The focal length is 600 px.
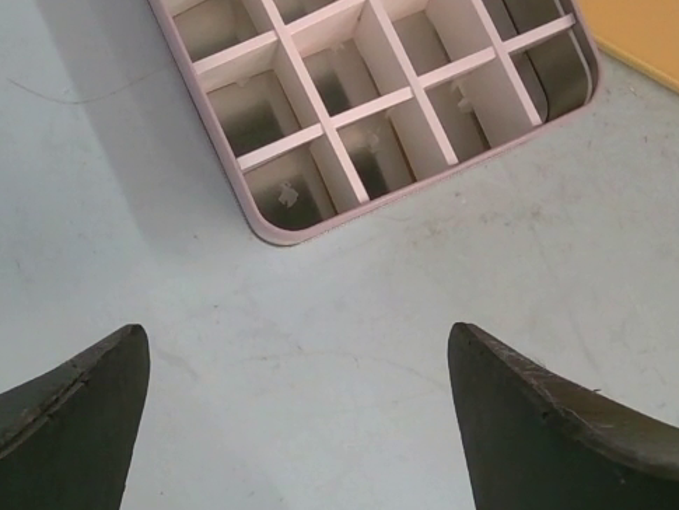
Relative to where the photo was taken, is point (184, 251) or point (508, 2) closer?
point (184, 251)

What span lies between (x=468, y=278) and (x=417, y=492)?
4.68 inches

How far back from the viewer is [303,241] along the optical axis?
0.308 metres

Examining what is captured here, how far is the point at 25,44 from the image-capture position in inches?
11.84

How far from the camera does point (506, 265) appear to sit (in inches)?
13.41

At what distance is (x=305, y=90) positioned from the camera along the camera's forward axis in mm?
271

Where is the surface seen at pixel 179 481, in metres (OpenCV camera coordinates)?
(-0.082, 0.116, 0.301)

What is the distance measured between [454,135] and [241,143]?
0.116 m

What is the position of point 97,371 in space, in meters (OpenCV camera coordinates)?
(-0.045, 0.022, 0.108)

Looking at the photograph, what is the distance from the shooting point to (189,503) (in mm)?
302

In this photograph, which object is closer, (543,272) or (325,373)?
(325,373)

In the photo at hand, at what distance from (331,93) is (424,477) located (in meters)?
0.211

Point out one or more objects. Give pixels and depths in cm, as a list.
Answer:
- gridded box [352, 51]: 32.3 cm

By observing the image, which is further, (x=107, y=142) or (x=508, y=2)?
(x=508, y=2)

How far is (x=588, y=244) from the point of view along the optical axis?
0.350 meters

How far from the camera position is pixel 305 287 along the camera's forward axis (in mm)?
320

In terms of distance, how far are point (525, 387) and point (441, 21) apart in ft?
0.875

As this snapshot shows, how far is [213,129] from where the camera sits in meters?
0.273
